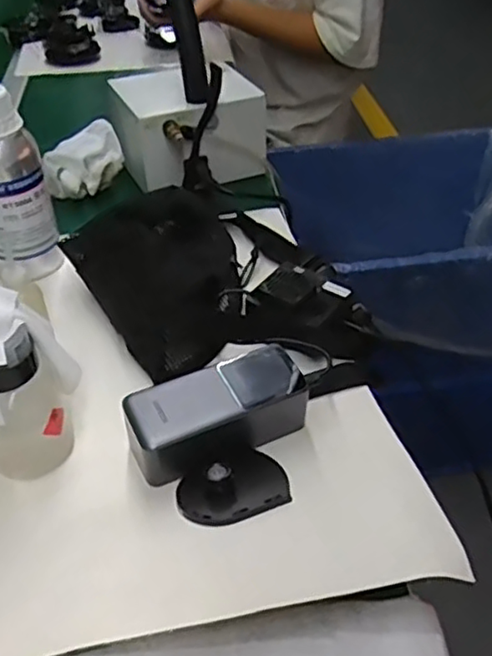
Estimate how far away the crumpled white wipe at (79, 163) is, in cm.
76.2
